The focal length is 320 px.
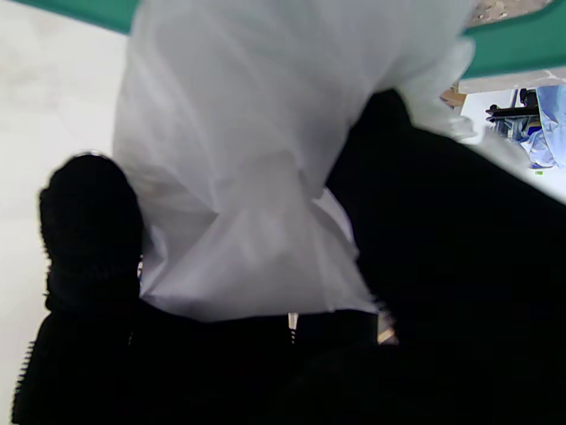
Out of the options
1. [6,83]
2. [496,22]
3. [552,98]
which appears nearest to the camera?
[496,22]

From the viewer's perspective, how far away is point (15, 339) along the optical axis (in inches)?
12.41

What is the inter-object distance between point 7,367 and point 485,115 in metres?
1.462

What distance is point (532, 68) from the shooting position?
17.0 centimetres

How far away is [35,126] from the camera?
0.986 feet

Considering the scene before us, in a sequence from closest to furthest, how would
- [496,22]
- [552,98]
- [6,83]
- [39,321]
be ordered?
[496,22] < [6,83] < [39,321] < [552,98]

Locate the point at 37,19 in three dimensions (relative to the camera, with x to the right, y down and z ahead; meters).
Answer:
(-0.244, -0.193, 0.286)

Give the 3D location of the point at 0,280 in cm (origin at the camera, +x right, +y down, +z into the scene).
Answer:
(-29.7, 7.2, 30.0)

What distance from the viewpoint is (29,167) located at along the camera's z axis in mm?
302

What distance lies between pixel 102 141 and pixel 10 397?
308 mm

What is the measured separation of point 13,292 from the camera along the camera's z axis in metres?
0.310

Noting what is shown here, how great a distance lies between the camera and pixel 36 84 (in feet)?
0.969

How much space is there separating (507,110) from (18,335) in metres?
1.472

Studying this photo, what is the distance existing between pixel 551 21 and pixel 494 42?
22 mm

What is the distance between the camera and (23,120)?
293mm

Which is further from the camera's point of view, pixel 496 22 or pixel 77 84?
pixel 77 84

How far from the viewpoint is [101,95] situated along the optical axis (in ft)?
1.124

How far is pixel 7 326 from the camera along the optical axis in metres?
0.309

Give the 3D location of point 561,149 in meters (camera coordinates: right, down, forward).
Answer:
(0.837, -0.191, 1.096)

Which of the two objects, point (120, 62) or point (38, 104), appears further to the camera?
point (120, 62)

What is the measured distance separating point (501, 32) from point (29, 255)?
0.428 metres

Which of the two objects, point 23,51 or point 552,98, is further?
point 552,98

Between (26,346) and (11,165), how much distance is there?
0.203 metres
